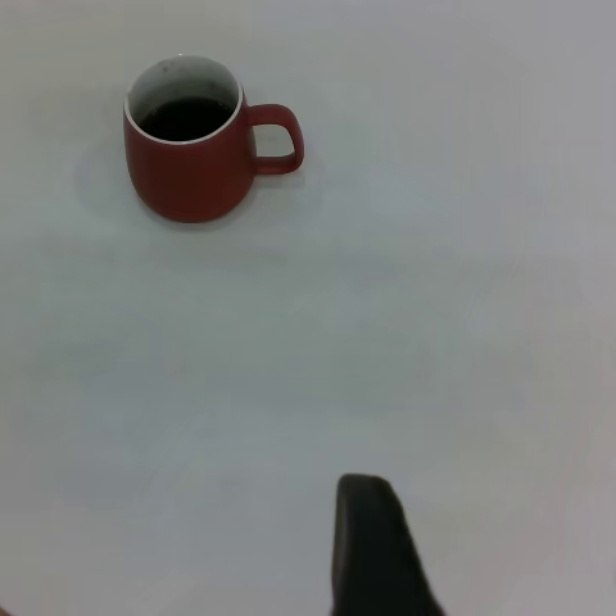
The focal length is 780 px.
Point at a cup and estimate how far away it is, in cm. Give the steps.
Position in the image: (186, 159)
Endpoints: (158, 63), (243, 198)
Apparent span = √((243 - 158)² + (198 - 63)²) = 160 px
Actual span ≈ 11.1 cm
Depth = focal length × actual span / apparent span = 780 × 11.1 / 160 = 54.1 cm
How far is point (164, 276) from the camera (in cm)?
55.4
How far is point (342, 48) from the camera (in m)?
0.65
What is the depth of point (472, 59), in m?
0.64
